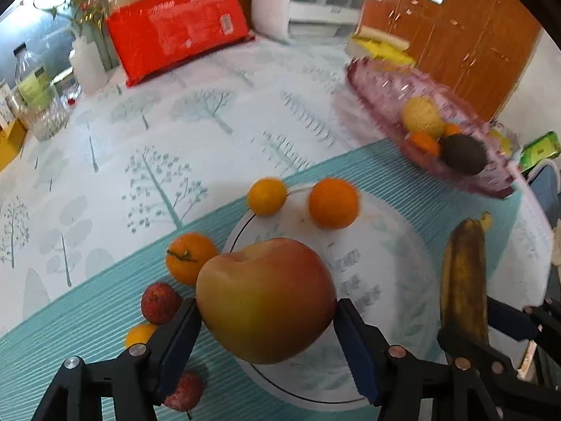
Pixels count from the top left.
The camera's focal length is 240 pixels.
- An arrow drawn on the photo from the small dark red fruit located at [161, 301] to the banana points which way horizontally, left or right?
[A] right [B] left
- [A] right
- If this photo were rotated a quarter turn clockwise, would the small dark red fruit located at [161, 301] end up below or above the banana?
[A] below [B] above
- [B] above
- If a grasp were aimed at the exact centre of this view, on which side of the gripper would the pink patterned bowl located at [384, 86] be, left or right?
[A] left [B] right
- [B] right
